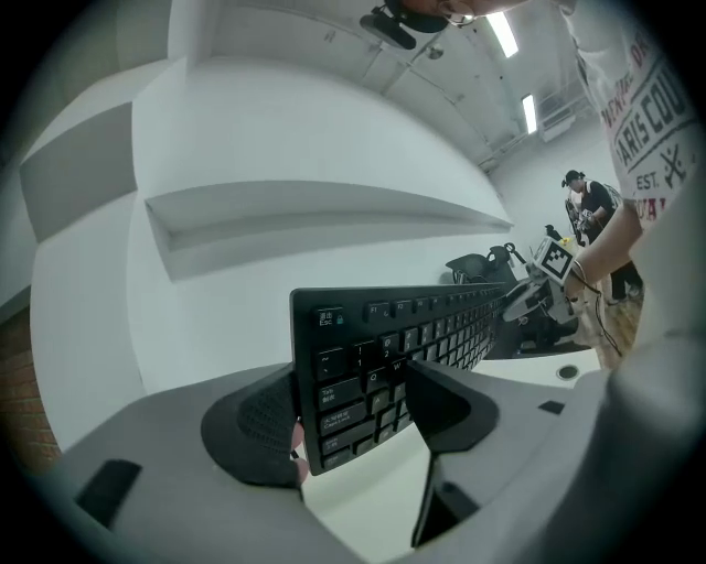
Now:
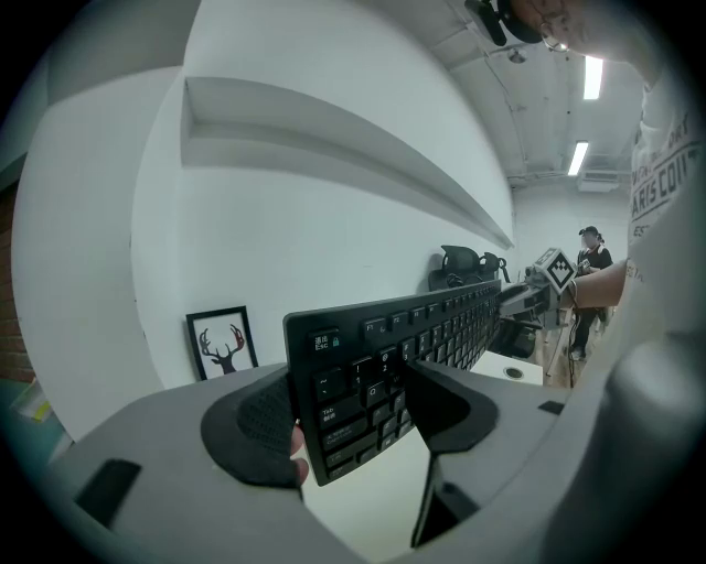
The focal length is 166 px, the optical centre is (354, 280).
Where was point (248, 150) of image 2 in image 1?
[227, 248]
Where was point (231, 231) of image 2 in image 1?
[234, 332]
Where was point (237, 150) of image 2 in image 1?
[217, 251]
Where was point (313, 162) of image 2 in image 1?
[292, 238]
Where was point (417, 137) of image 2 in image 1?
[379, 174]
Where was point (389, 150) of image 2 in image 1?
[359, 198]
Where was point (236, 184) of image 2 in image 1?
[226, 285]
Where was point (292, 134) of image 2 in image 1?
[264, 219]
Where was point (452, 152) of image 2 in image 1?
[418, 171]
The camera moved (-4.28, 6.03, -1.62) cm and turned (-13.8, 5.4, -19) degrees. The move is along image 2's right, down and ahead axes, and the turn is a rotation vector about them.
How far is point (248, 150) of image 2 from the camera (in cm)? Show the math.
Match in image 1: (227, 248)
Lens distortion: too large to triangulate
Depth ≈ 34.9 cm
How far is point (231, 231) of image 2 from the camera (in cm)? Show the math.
Match in image 1: (234, 332)
Lens distortion: too large to triangulate
Depth ≈ 36.1 cm
